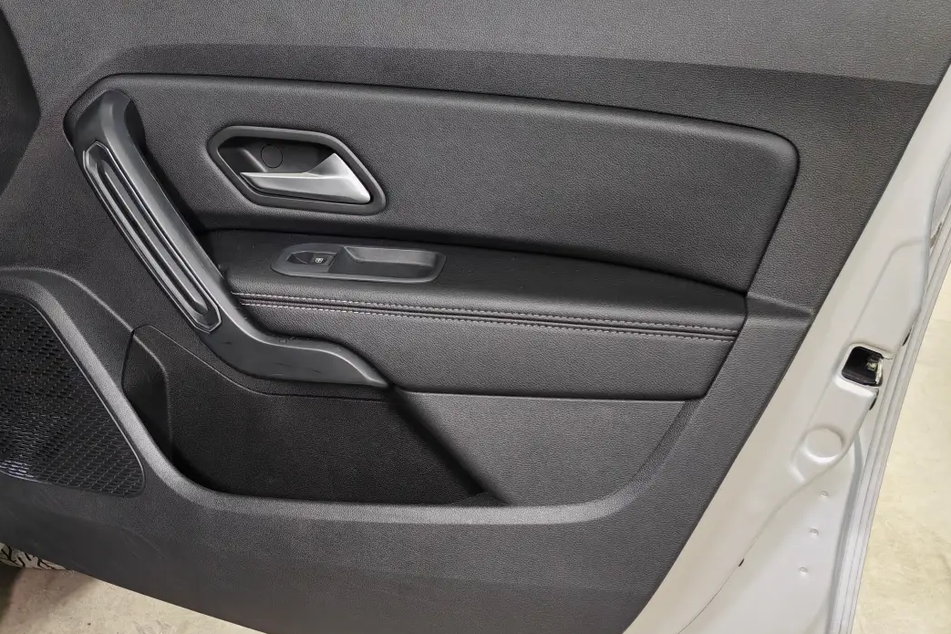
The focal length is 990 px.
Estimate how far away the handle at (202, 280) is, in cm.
85.1
